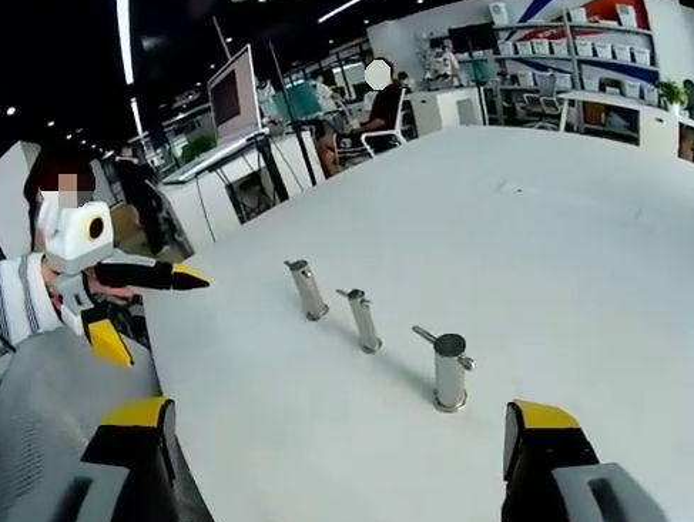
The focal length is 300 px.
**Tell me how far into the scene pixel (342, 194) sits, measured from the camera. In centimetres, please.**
The z-distance from the camera to pixel (342, 194) is 64.3 centimetres.

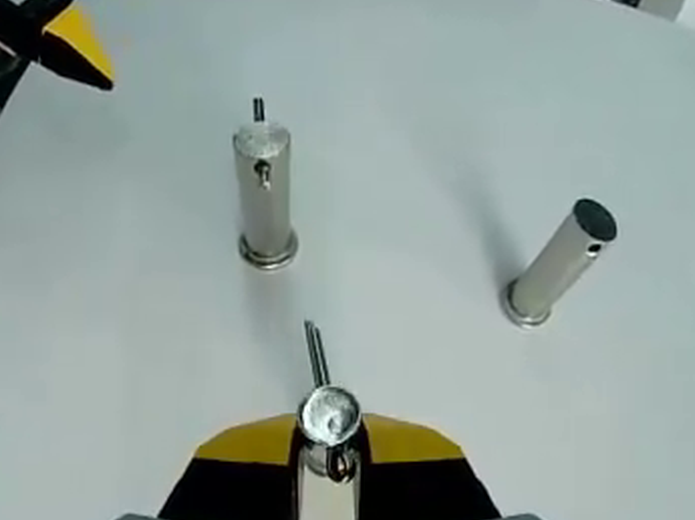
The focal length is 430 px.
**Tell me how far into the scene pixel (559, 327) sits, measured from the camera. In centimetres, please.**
The z-distance from the camera to pixel (559, 327) is 18.4 centimetres.

